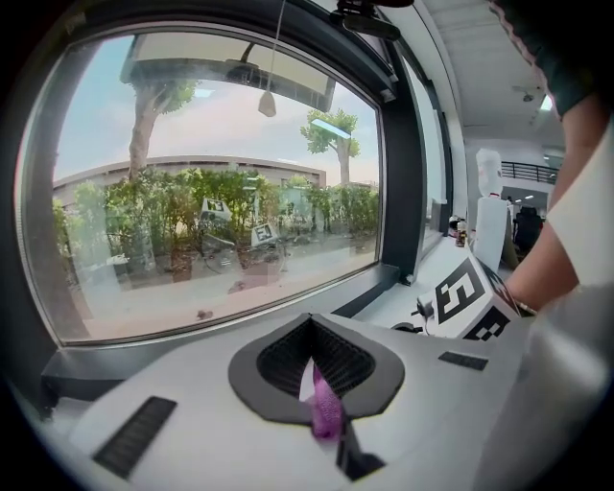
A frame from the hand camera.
<question>Tell me which of the point at (343, 273) and the point at (284, 224) sits nearer to the lens.
A: the point at (343, 273) B: the point at (284, 224)</question>
<answer>B</answer>
<question>Report the depth value at the point at (418, 168).
A: 33.3 cm B: 155.7 cm C: 72.0 cm</question>
<answer>A</answer>
<question>Okay, the point at (224, 299) versus the point at (332, 151): which one's closer to the camera?
A: the point at (332, 151) B: the point at (224, 299)</question>
<answer>B</answer>
<question>Hey, which is nearer the camera, the point at (294, 283) or the point at (213, 282)?
A: the point at (213, 282) B: the point at (294, 283)</question>
<answer>A</answer>
<question>What's the as-the-crow-flies distance from the point at (224, 299) to the point at (418, 168)?
A: 12.1 cm B: 26.3 cm C: 57.5 cm D: 5.5 cm</question>
<answer>C</answer>
